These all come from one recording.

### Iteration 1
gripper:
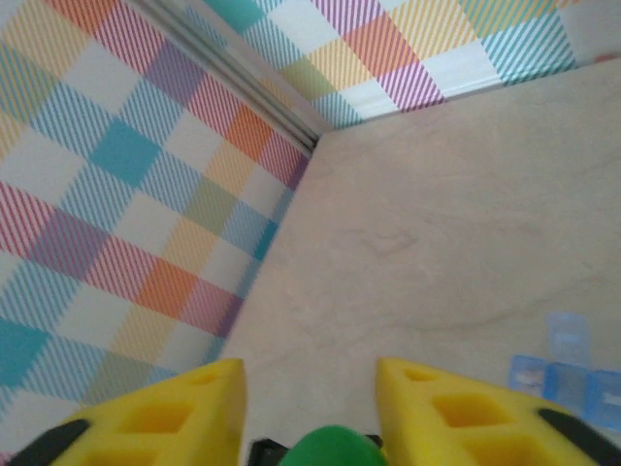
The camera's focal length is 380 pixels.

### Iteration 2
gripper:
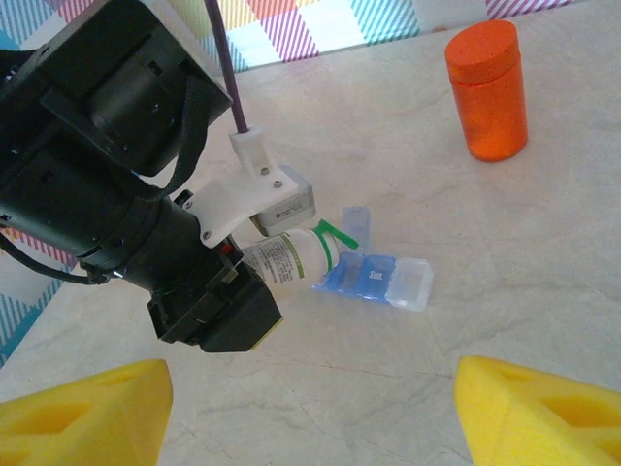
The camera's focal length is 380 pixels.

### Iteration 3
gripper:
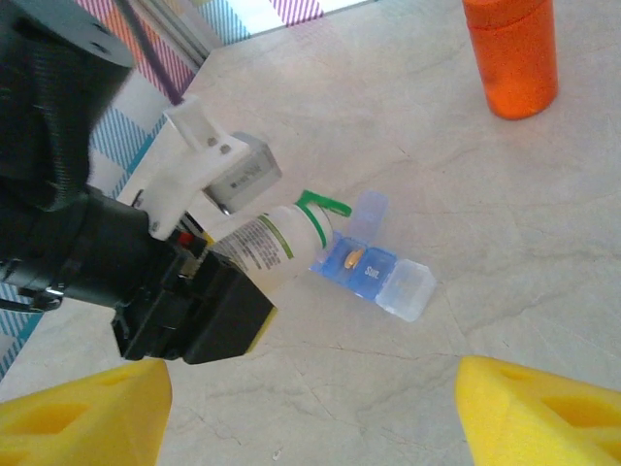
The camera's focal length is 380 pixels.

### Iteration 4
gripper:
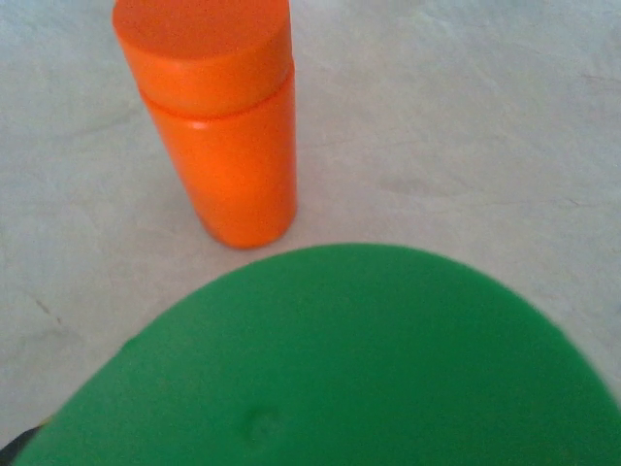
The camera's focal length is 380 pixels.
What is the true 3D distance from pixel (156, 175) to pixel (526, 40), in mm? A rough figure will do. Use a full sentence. A straight line from pixel (156, 175) to pixel (526, 40) would be 271 mm long.
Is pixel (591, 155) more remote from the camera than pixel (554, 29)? No
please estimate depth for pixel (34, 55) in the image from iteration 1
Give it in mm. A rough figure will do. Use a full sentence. In camera coordinates, pixel (34, 55) in the image from iteration 1 has a depth of 554 mm.
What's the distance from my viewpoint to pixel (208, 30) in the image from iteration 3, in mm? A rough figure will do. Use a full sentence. The range from the camera to pixel (208, 30) in the image from iteration 3 is 740 mm.
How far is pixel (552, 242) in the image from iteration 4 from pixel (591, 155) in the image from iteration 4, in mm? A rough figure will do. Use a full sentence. The segment joining pixel (552, 242) in the image from iteration 4 and pixel (591, 155) in the image from iteration 4 has a length of 70 mm.
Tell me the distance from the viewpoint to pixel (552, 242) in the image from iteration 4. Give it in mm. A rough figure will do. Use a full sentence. From the look of it, pixel (552, 242) in the image from iteration 4 is 195 mm from the camera.
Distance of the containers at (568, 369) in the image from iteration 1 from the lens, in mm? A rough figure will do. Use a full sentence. The distance between the lens and the containers at (568, 369) in the image from iteration 1 is 300 mm.
